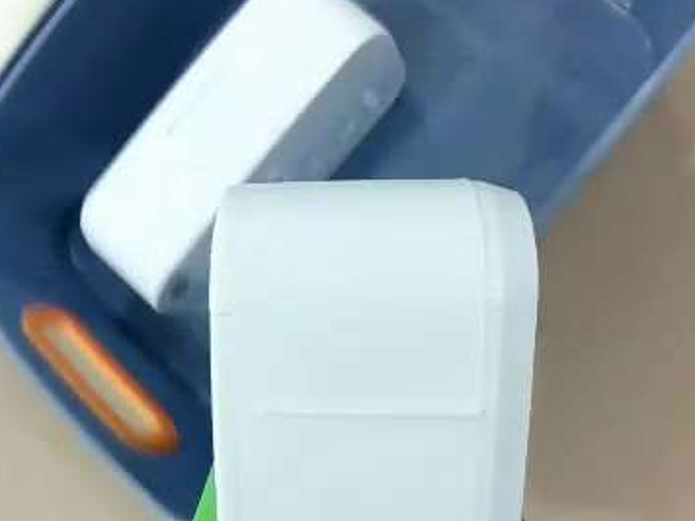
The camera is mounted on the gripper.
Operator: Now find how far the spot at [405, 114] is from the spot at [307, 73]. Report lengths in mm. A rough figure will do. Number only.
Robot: 82
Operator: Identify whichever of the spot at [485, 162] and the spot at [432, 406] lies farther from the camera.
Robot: spot at [485, 162]
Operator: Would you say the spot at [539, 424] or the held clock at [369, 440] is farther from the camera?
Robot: spot at [539, 424]
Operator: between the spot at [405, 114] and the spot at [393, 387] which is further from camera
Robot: spot at [405, 114]
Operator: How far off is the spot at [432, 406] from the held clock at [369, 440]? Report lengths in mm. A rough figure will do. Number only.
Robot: 10
